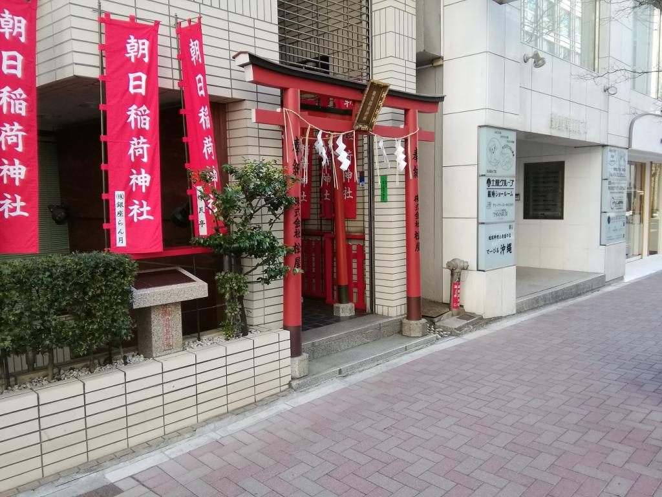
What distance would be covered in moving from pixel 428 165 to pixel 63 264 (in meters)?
6.99

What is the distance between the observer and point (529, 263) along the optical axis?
14.4 meters

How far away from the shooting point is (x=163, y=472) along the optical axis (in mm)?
4477

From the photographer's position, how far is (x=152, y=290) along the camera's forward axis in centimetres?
509

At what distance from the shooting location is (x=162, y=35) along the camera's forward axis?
225 inches

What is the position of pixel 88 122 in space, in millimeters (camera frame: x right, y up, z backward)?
(-3720, 1927, -7973)

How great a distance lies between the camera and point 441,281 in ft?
32.0

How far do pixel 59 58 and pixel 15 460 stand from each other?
3.73m

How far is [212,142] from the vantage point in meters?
5.77

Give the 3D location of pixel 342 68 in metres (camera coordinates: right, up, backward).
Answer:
(0.21, 3.16, -9.16)

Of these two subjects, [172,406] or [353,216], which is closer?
[172,406]

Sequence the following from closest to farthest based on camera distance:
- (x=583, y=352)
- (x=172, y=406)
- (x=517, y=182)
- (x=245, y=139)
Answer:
(x=172, y=406) → (x=245, y=139) → (x=583, y=352) → (x=517, y=182)

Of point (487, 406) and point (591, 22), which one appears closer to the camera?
point (487, 406)

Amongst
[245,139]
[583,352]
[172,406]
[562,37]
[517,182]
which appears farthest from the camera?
[517,182]

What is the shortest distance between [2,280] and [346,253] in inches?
219

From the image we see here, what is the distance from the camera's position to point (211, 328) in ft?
22.8

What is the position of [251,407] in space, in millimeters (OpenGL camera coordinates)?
(-872, -1748, -5730)

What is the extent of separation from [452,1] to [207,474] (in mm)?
8718

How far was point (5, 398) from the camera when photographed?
4082 mm

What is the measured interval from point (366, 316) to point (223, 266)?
2.89 m

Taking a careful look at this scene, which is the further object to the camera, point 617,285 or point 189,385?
point 617,285

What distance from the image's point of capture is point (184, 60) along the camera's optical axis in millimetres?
5508

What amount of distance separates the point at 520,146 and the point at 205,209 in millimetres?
10957
